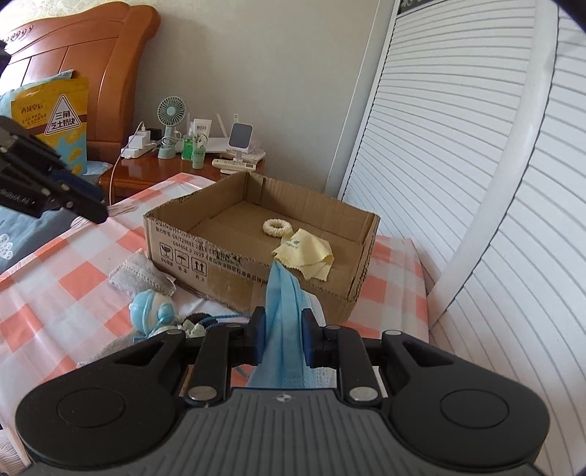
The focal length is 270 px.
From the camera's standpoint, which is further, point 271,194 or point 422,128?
point 422,128

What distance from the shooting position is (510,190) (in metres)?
0.26

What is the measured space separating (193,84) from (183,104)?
194 millimetres

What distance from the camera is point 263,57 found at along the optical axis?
2.677ft

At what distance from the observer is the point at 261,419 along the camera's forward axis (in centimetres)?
4.7

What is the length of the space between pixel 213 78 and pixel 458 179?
892mm

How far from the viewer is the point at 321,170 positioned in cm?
108.6

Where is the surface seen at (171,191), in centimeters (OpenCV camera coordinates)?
(-22.6, -12.0, 51.1)

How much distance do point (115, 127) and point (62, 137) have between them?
221 mm

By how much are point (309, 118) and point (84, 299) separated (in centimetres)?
96.0

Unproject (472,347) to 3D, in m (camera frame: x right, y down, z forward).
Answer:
(0.257, 0.131, 0.291)

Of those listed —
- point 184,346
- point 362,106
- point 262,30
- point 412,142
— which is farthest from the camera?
point 362,106

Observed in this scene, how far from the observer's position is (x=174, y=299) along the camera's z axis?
300mm

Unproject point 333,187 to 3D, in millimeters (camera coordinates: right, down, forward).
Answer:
(206, -265, 1108)

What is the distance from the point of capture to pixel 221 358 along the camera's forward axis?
0.07 meters

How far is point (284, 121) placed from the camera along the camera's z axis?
96.6 centimetres

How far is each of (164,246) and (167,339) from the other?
9.30 inches

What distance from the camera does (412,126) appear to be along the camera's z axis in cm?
58.9

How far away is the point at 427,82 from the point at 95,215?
28.26 inches

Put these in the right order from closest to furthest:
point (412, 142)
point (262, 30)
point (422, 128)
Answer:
point (422, 128) < point (412, 142) < point (262, 30)

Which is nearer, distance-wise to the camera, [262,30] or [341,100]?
[262,30]

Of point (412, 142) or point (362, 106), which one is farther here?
point (362, 106)

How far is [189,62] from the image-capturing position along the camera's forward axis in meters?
0.80
